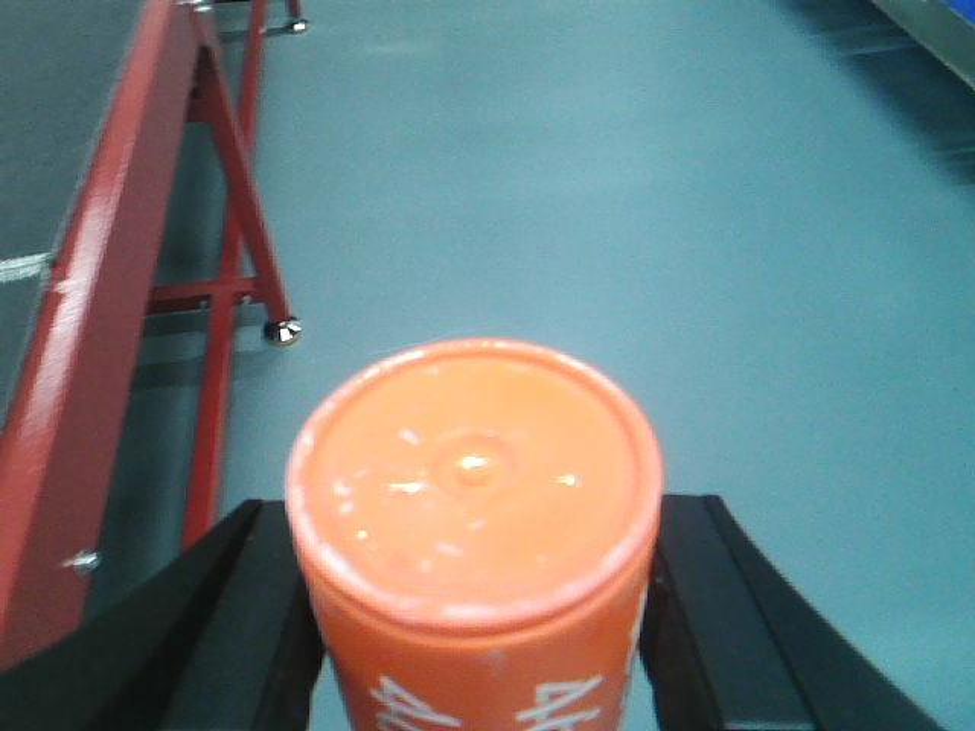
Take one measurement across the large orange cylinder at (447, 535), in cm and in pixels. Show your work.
Physical span ≈ 5.0 cm
Endpoints: (293, 535), (657, 535)
Span in pixels = 657 - 293 = 364 px
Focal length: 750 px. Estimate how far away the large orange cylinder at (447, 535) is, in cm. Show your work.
Depth = focal length · physical span / span in pixels = 750 · 5.0 / 364 = 10.3 cm
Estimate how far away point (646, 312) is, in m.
1.585
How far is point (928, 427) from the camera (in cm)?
140.5
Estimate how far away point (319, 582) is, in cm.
10.5
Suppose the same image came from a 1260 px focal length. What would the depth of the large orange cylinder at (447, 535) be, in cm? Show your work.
Depth = focal length · physical span / span in pixels = 1260 · 5.0 / 364 = 17.3 cm
